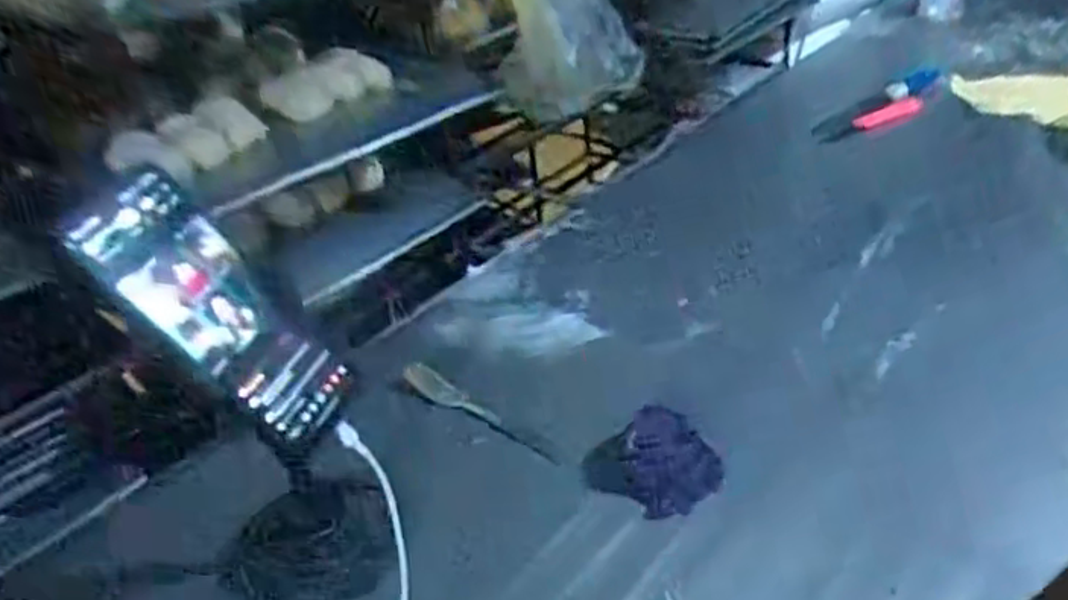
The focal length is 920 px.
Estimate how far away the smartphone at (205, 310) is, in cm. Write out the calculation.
Edges: (97, 195), (324, 430)
Physical span parallel to the image plane ≈ 18.0 cm
Span in the image = √((324 - 97)² + (430 - 195)²) = 327 px
Distance from the camera = focal length × physical span / span in the image = 920 × 18.0 / 327 = 50.6 cm
